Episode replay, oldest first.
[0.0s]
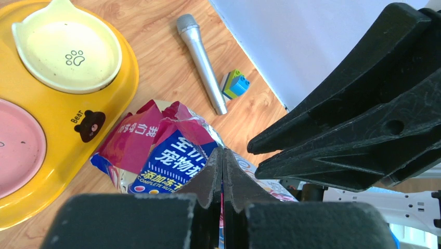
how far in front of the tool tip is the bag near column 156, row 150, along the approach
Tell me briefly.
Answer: The bag near column 156, row 150: 1.7 in.
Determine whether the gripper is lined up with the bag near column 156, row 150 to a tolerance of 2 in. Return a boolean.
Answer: false
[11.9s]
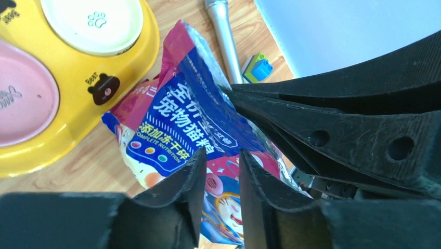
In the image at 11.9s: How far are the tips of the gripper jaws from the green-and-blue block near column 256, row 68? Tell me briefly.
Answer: Looks like 14.4 in.
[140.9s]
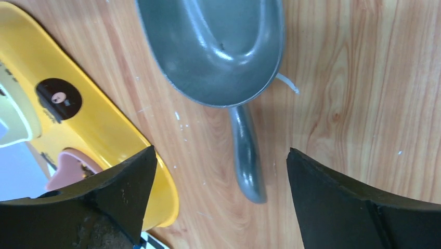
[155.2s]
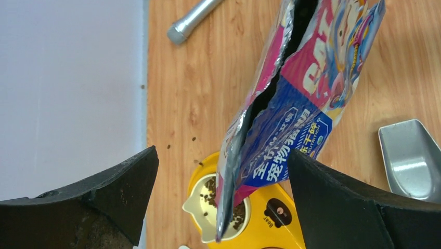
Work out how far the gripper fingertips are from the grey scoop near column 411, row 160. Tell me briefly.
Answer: roughly 14.1 in
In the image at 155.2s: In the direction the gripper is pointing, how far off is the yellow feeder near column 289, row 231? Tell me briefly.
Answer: 0.9 in from the fingertips.
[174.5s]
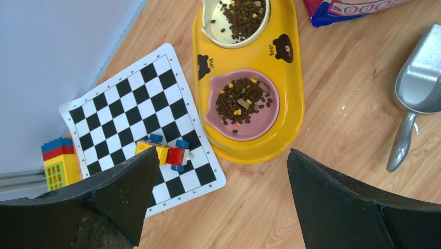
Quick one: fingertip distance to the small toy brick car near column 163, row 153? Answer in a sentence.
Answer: It's 10.9 in.
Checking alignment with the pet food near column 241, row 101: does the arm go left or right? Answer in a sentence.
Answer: I'm going with right.
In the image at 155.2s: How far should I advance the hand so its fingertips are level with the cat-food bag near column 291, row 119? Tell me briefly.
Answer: Approx. 1.6 in.
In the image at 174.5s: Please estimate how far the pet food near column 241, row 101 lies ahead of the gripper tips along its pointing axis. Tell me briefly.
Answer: 8.3 in in the pointing direction.
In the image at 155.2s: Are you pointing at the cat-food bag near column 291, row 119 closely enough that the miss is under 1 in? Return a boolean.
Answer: false
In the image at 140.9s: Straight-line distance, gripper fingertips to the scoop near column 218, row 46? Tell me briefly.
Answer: 2.8 in from the fingertips.
